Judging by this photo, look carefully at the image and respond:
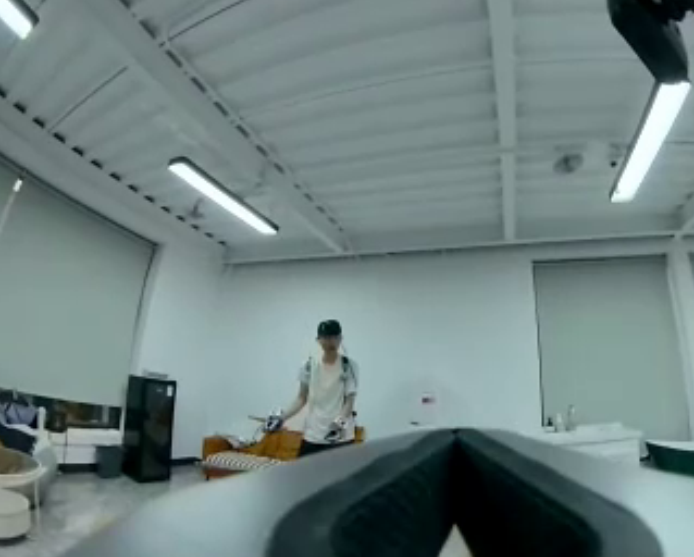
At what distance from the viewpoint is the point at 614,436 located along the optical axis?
1.80m

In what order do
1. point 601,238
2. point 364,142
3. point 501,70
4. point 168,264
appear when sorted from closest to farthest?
point 501,70 < point 364,142 < point 601,238 < point 168,264

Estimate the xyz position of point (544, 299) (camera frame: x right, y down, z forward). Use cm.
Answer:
(195.3, 22.2, 286.0)

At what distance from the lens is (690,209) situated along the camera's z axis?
1.90m

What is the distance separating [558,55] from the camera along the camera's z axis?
126.3 centimetres

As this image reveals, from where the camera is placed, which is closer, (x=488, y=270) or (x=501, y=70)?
(x=501, y=70)

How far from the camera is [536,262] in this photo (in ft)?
9.75

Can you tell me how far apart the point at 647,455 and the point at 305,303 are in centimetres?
381.0

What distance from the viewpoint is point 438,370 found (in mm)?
3037

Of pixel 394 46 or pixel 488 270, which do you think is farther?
pixel 488 270

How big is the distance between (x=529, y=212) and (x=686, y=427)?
2.71 metres

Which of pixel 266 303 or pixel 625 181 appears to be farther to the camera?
pixel 266 303

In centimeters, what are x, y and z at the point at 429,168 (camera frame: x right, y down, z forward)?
(61.3, -86.5, 242.0)

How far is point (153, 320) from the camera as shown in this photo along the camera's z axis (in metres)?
3.68

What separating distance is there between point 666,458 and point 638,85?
273.8 centimetres

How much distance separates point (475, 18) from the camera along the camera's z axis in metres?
1.23

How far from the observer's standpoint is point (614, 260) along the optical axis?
8.661ft

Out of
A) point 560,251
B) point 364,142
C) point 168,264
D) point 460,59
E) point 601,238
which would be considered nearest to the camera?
point 460,59

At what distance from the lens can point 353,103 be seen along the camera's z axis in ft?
6.35

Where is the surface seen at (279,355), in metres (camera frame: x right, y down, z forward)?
(-0.794, 0.883, 3.873)

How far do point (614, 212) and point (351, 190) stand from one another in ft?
8.41

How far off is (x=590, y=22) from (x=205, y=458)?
4.56 meters

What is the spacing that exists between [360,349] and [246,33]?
2876 millimetres
